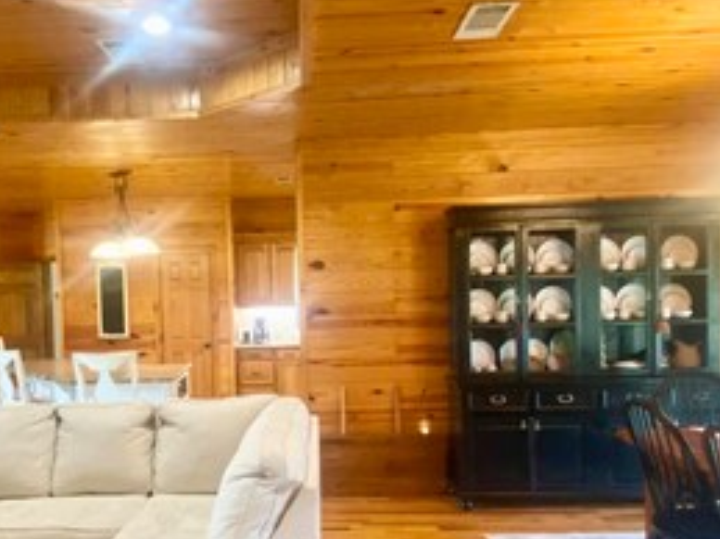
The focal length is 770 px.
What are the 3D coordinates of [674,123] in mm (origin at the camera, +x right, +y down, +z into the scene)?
(2071, -955, 5579)

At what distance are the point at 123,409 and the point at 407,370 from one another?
2282mm

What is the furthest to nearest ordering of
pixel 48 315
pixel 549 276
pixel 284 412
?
pixel 48 315
pixel 549 276
pixel 284 412

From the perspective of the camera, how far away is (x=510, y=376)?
5178mm

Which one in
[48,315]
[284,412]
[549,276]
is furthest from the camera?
[48,315]

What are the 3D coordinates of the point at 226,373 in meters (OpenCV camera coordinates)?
(-1.51, 1.17, 8.34)

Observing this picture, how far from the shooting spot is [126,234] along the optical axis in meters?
7.75

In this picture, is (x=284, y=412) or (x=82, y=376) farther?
(x=82, y=376)

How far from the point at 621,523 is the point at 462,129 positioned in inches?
106

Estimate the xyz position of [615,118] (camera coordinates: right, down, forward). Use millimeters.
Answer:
(1619, -959, 5339)

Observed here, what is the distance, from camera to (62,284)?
8.24 m

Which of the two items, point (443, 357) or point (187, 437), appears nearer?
point (187, 437)

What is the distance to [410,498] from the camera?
5.46 m

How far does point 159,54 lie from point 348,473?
3.22 m

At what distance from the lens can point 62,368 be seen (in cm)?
760

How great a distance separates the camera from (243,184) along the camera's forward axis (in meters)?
7.60

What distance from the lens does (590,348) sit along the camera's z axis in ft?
17.4

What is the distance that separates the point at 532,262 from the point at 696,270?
107cm

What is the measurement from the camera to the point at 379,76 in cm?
393

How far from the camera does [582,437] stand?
523 cm

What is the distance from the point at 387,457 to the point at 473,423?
781 mm

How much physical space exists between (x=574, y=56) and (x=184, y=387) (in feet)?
15.2

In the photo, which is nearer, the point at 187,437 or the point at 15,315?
the point at 187,437
